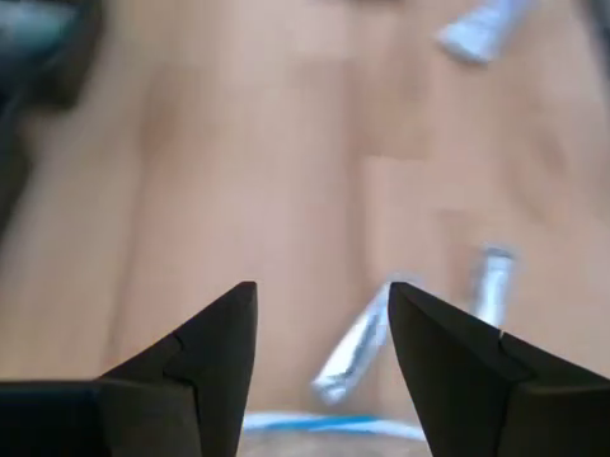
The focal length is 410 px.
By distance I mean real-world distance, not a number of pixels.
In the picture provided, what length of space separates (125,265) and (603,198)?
30.8 centimetres

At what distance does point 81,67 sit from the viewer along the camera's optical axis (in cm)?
23.8

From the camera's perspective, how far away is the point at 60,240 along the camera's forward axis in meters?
0.217

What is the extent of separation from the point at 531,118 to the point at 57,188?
12.50 inches

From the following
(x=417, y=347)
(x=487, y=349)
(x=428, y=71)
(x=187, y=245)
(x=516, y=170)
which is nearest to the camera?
(x=487, y=349)

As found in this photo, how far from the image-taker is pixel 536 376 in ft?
0.197

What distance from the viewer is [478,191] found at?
27.0cm

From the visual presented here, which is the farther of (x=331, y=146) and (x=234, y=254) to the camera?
(x=331, y=146)

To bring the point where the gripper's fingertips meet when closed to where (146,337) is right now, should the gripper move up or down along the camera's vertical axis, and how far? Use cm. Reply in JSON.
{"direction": "down", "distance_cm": 3.5}

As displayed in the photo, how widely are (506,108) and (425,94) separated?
6.1cm

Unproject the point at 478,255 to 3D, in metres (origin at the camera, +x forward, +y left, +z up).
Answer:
(0.252, -0.104, -0.017)

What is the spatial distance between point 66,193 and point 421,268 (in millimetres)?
208

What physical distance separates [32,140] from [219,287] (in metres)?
0.143

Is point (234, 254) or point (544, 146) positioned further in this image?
point (544, 146)

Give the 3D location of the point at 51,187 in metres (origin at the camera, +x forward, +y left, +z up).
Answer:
(0.227, 0.144, 0.024)

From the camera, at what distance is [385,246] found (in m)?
0.245

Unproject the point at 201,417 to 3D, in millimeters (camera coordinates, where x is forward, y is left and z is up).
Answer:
(62, 16, -29)

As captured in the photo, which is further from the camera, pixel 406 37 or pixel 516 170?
pixel 406 37

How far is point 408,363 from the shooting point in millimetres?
94

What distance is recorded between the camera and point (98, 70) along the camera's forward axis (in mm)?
261

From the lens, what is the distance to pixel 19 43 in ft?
0.778

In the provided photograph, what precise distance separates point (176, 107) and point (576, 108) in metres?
0.289

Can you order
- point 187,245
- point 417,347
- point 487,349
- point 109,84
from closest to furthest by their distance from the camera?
point 487,349
point 417,347
point 187,245
point 109,84

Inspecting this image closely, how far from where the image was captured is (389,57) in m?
0.303

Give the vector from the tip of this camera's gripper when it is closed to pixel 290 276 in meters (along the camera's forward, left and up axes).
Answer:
(0.120, 0.014, -0.007)

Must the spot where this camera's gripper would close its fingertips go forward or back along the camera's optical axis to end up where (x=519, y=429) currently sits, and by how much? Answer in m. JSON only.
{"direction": "back", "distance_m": 0.053}

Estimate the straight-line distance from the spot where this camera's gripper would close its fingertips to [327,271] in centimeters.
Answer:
12.4
